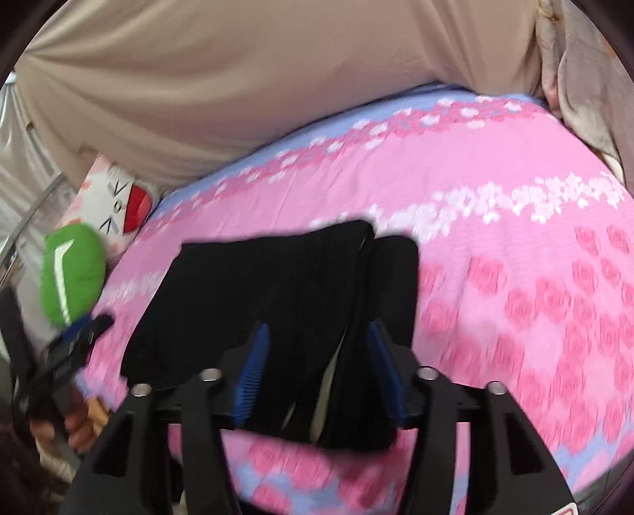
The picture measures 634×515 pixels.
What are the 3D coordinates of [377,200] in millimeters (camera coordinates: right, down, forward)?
(72, -80, 283)

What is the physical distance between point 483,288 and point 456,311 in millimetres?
31

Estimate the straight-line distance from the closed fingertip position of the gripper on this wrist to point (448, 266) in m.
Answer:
0.133

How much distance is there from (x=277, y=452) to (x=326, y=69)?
57.6 centimetres

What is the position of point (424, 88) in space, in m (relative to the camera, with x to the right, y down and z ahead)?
(0.247, -0.415, 0.419)

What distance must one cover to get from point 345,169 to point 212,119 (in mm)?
374

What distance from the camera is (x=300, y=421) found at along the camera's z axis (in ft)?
0.459

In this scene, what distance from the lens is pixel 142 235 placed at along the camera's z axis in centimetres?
68.8

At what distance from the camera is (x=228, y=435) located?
166 mm

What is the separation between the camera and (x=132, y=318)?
37.4 cm

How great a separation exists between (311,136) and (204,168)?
367mm

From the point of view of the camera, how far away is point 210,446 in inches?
1.73

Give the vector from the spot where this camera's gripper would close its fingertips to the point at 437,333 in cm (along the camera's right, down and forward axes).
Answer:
(8.8, 1.4, 3.4)

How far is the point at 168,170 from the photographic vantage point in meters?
0.660

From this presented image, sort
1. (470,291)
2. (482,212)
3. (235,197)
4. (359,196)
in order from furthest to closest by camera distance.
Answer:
(235,197)
(359,196)
(482,212)
(470,291)

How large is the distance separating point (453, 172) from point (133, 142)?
2.758 ft

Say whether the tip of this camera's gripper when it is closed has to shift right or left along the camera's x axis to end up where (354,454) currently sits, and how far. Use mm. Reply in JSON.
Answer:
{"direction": "right", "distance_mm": 23}

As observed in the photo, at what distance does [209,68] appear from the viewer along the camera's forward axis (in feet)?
1.133

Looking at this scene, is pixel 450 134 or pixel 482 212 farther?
pixel 450 134

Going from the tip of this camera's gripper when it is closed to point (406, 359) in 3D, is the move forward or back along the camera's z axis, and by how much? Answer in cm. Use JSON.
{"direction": "back", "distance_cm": 4.6}

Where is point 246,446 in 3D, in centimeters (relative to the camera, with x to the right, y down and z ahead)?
(-5.9, 14.8, 15.5)

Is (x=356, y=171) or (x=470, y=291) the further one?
(x=356, y=171)

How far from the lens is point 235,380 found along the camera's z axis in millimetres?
72

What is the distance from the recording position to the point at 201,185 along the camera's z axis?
26.50 inches

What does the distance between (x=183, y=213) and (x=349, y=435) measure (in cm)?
65.6

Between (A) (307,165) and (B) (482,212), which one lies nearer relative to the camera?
(B) (482,212)

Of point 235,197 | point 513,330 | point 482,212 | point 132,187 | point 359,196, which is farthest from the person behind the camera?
point 132,187
